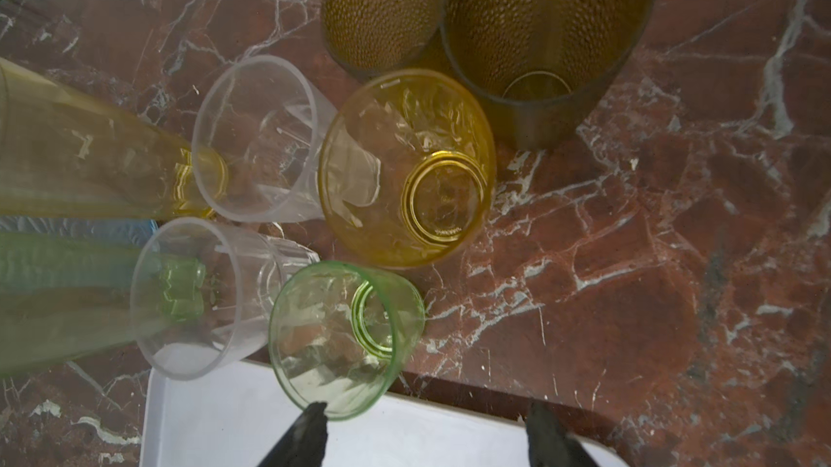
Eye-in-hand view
- how far till the fingertips are even with the yellow translucent faceted tumbler at (546, 4)
- 0.141m.
- teleop check: sideways distance from claw to the yellow translucent faceted tumbler at (546, 4)?
- Right by 0.063m.
